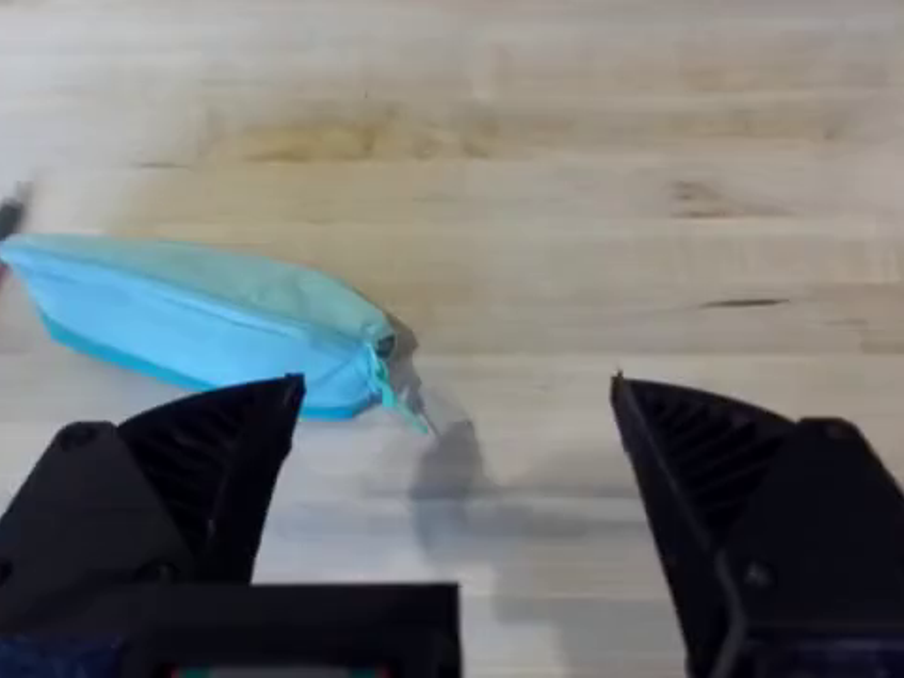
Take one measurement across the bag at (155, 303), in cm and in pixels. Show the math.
Physical span ≈ 21.8 cm
Edge pixels: (4, 263), (385, 364)
Apparent span = √((385 - 4)² + (364 - 263)²) = 394 px
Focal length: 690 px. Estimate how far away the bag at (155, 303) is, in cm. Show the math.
Depth = focal length × physical span / apparent span = 690 × 21.8 / 394 = 38.2 cm
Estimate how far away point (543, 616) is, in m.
0.403
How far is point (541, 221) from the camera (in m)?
0.456
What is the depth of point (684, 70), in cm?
47.5
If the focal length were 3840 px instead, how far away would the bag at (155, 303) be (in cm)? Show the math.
Depth = focal length × physical span / apparent span = 3840 × 21.8 / 394 = 212.5 cm
